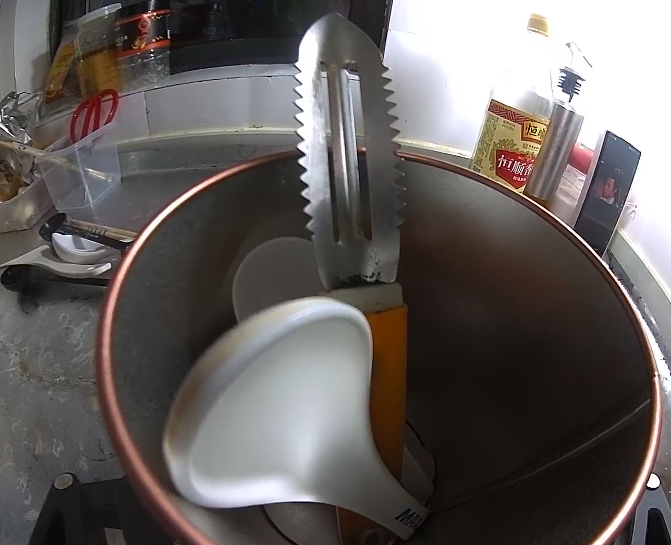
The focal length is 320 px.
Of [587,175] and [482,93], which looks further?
[482,93]

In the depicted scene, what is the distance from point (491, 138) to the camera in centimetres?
25.9

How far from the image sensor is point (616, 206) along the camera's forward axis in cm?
26.2

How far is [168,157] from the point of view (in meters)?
0.37

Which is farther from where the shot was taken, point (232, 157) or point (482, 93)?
point (232, 157)

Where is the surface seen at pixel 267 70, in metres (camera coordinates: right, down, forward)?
(-0.088, -0.258, 0.341)

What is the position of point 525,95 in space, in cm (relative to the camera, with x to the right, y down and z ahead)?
(16.7, -16.8, 22.1)

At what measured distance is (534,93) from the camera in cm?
21.8

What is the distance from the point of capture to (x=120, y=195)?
33.3 centimetres

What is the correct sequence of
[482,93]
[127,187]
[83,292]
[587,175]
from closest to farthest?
1. [83,292]
2. [587,175]
3. [482,93]
4. [127,187]

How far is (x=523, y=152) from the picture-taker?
248 millimetres

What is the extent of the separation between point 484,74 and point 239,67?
12.25 inches

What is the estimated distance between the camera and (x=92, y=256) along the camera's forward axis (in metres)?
0.22

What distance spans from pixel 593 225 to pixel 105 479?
0.48 meters

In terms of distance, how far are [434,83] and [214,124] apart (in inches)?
10.45

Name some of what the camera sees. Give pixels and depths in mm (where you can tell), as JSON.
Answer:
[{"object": "sauce bottle", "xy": [515, 118], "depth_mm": 232}, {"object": "copper-rimmed holder", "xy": [531, 311]}, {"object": "white ladle-shaped spoon", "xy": [275, 405]}, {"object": "serrated metal peeler", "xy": [348, 155]}]

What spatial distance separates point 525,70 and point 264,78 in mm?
275

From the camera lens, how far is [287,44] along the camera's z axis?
368 millimetres
